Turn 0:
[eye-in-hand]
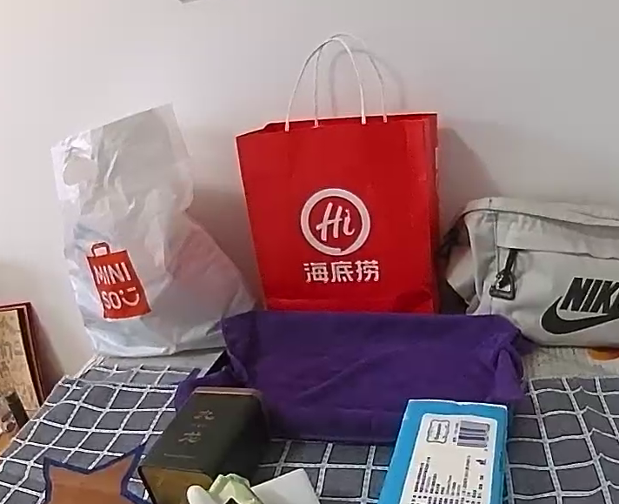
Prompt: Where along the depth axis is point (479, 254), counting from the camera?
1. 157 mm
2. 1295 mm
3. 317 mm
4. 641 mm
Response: 4.

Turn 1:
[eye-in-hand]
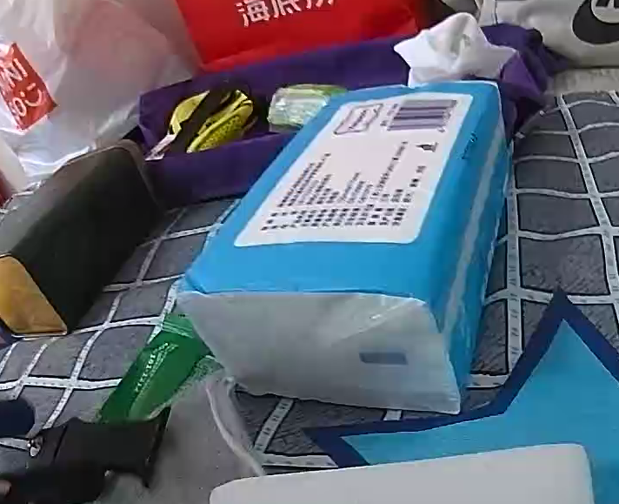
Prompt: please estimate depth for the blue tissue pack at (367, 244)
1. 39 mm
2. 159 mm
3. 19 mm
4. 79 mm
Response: 2.

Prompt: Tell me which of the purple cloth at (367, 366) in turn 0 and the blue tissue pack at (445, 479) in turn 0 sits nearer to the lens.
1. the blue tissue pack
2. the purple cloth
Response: 1.

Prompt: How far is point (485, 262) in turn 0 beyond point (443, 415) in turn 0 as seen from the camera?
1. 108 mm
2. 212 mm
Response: 2.

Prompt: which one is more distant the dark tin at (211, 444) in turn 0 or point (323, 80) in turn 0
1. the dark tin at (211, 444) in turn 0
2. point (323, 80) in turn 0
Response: 2.

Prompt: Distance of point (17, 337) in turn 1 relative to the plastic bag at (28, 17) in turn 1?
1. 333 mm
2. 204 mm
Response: 1.

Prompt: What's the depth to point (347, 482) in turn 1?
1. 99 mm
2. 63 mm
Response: 1.

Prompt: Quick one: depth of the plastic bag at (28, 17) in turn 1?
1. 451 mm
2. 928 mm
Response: 1.

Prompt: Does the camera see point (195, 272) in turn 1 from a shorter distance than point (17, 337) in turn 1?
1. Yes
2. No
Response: 1.

